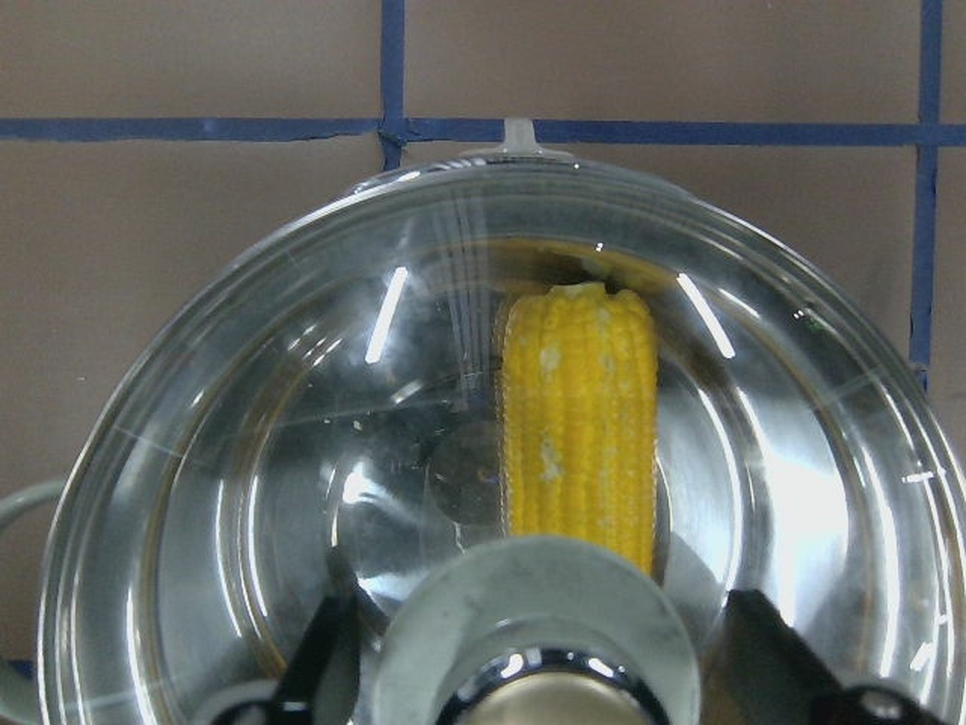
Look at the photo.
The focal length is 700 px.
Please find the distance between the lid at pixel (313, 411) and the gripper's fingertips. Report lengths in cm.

12.8 cm.

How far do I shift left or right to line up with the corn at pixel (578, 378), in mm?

Right: 16 mm.

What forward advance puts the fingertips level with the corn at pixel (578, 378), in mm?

60 mm.

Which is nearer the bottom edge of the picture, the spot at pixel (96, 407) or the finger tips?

The finger tips.

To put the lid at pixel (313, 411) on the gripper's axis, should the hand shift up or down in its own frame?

Up.

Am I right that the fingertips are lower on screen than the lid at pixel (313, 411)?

Yes.

